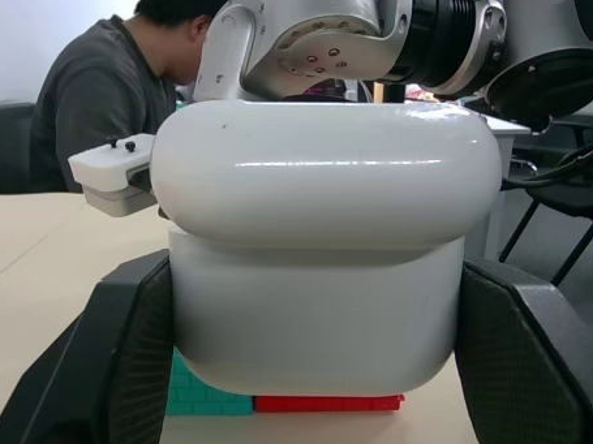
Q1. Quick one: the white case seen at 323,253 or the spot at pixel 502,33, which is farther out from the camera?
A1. spot at pixel 502,33

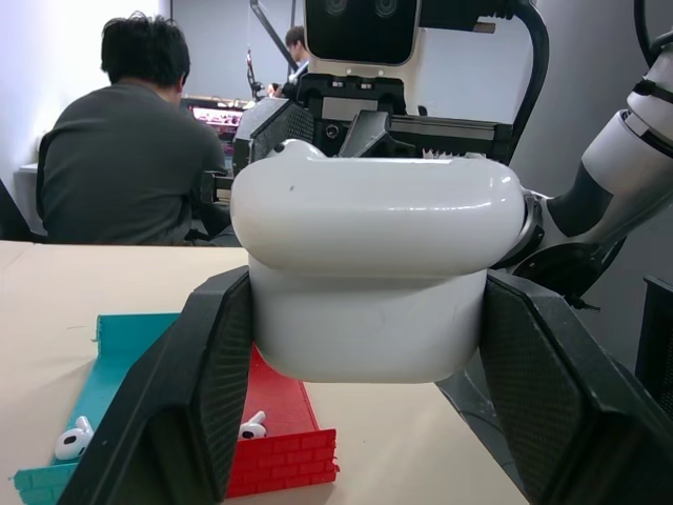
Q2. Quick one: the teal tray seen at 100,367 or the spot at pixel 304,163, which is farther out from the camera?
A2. teal tray seen at 100,367

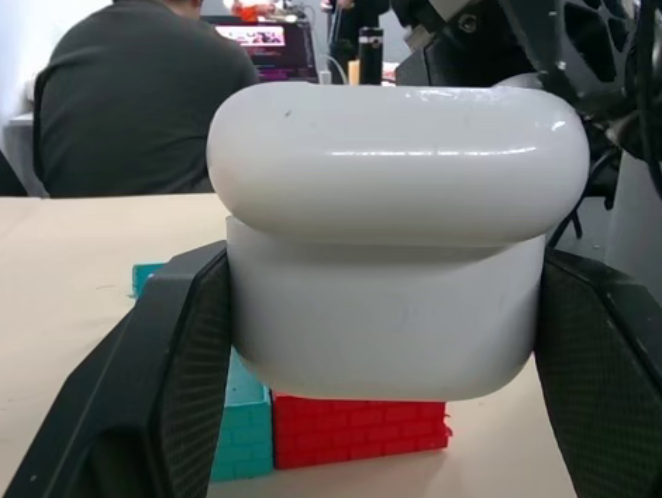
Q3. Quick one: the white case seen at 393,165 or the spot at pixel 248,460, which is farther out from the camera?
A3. spot at pixel 248,460

